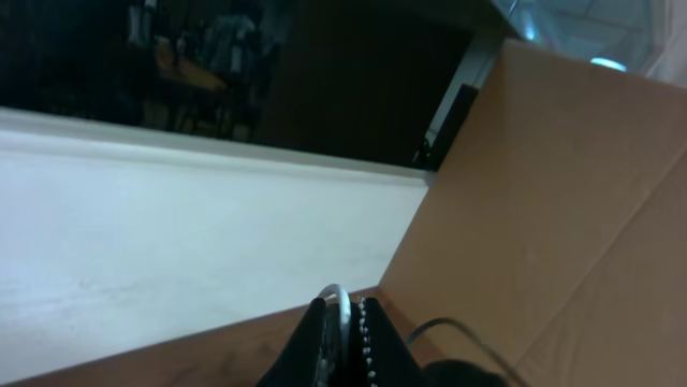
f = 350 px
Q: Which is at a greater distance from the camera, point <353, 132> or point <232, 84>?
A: Looks like point <353, 132>.
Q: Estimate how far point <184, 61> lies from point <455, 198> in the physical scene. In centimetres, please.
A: That's roughly 69.7 cm.
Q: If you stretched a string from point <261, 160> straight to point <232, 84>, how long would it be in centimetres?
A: It comes to 12.3 cm.
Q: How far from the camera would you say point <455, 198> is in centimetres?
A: About 90.8 cm.
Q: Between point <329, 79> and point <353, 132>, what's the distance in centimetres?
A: About 14.7 cm, straight-line.
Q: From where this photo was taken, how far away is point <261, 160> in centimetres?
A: 56.3 cm or so.
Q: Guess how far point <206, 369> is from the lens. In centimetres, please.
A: Around 61.6 cm.
